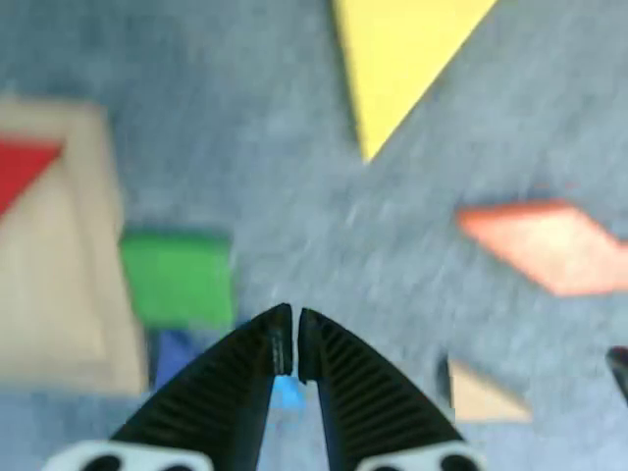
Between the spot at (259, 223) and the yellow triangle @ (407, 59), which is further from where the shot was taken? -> Between the yellow triangle @ (407, 59) and the spot at (259, 223), the one lying at greater depth is the spot at (259, 223).
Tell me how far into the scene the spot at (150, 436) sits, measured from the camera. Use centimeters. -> The spot at (150, 436) lies at roughly 7.8 cm from the camera.
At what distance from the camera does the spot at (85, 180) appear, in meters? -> The camera sees the spot at (85, 180) at a depth of 0.137 m.
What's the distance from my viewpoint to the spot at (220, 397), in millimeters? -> The camera sees the spot at (220, 397) at a depth of 89 mm.
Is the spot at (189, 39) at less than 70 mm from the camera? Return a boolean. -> false
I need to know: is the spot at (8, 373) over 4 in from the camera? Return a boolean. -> true
